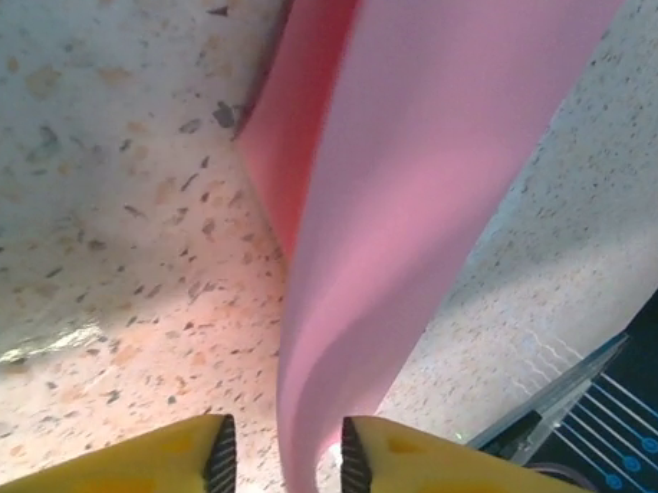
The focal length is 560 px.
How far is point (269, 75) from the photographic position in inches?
3.38

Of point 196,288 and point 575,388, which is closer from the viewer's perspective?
point 196,288

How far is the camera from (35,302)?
8.1cm

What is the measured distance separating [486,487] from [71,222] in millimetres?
66

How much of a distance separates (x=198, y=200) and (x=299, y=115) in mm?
22

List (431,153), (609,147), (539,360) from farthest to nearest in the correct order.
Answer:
(539,360) → (609,147) → (431,153)

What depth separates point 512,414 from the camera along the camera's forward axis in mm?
465

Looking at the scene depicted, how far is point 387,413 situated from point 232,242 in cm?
15.5

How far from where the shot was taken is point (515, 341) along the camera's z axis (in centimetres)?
31.1

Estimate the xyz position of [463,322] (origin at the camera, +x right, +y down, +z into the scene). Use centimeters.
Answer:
(5.3, 3.0, 23.0)

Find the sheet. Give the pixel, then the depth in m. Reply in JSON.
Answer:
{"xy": [453, 137], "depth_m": 0.130}

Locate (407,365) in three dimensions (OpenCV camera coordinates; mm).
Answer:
(29, 45, 216)

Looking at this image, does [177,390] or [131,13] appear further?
[177,390]

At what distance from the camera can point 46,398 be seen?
0.314 ft

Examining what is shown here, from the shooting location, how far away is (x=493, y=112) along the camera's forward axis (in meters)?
0.14

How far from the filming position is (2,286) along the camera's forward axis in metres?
0.08

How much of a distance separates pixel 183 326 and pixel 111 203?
0.04 meters

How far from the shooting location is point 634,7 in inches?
6.25
